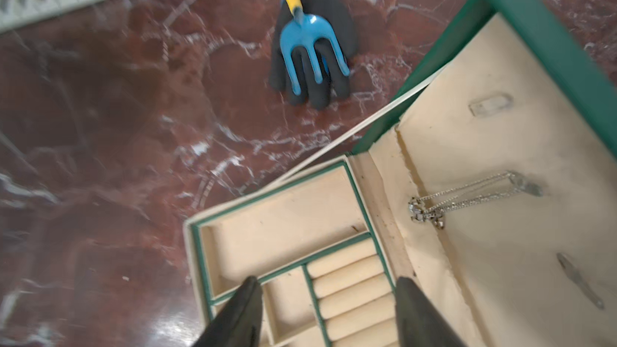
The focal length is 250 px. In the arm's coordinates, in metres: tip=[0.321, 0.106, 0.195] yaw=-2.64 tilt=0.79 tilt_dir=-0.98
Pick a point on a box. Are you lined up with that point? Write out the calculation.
Box: at (554, 277)
Spot straight below the gripper: (342, 256)
Offset right in the picture ≈ 0.107 m
Offset up in the picture ≈ 0.000 m
Picture right, in the arm's axes = (cos(yaw), sin(yaw)) = (cos(-2.64), sin(-2.64)) = (-0.877, -0.481)
Picture up, in the arm's axes = (-sin(yaw), cos(yaw)) = (0.481, -0.877)
Move = offset right × picture right + offset up × picture up = 0.107 × (-0.877, -0.481) + 0.000 × (0.481, -0.877) = (-0.094, -0.051) m
New position = tip + move = (0.321, 0.106) + (-0.094, -0.051) = (0.227, 0.055) m
Distance to move = √((-0.094)² + (-0.051)²) = 0.107 m
Lined up (within 0.02 m)? 0.107 ≥ 0.02, so no
